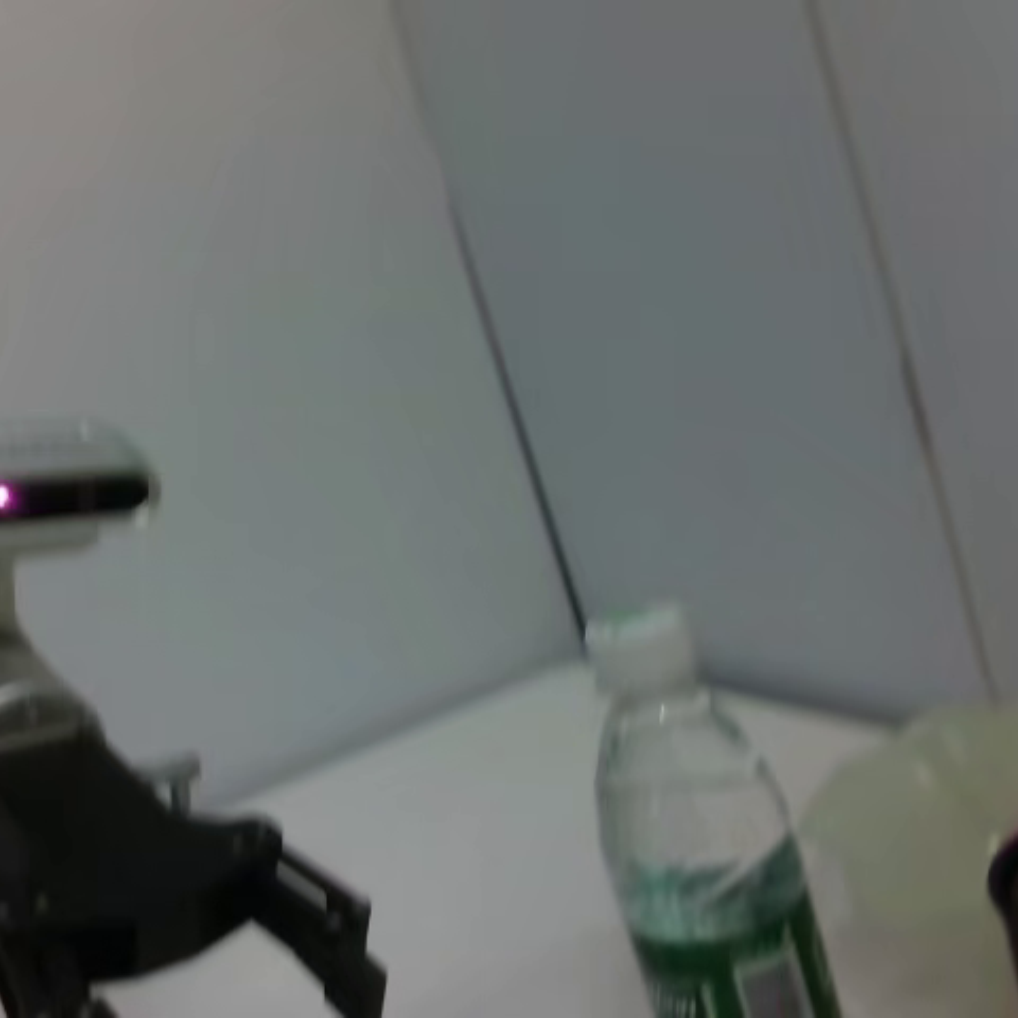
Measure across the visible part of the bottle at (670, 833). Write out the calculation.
Real size ~ 5.8 cm
Opposite edges: (604, 852), (783, 801)
Size in the image = sqrt((783 - 604)**2 + (852 - 801)**2) = 186 px
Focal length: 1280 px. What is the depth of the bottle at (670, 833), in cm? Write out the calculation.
Distance from the camera = focal length * real size / size in the image = 1280 * 5.8 / 186 = 39.9 cm
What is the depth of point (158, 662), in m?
0.879
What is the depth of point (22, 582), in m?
0.840
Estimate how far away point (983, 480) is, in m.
0.603
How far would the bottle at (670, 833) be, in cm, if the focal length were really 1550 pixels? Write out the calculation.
Distance from the camera = focal length * real size / size in the image = 1550 * 5.8 / 186 = 48.3 cm
